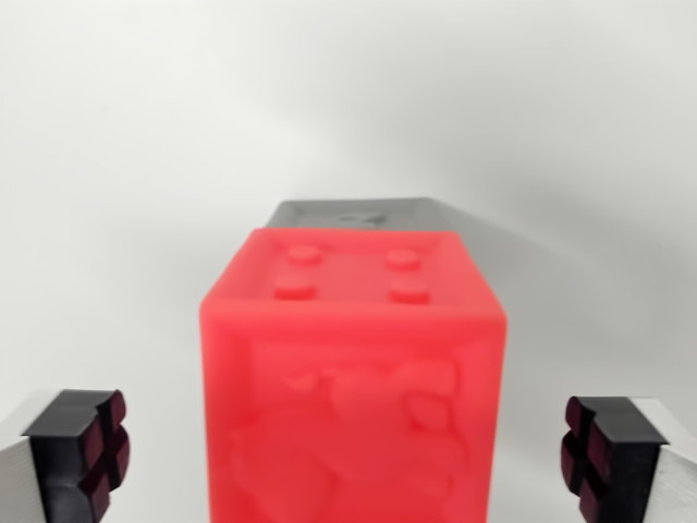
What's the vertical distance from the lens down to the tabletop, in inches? 7.8
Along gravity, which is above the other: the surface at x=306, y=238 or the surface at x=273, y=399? surface at x=273, y=399
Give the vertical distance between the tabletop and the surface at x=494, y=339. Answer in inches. 4.1
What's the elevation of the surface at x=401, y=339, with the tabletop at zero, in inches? 4.1
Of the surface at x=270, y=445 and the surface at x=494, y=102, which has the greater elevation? surface at x=270, y=445
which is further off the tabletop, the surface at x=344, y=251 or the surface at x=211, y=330 surface at x=211, y=330
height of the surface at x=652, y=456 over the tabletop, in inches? 4.7
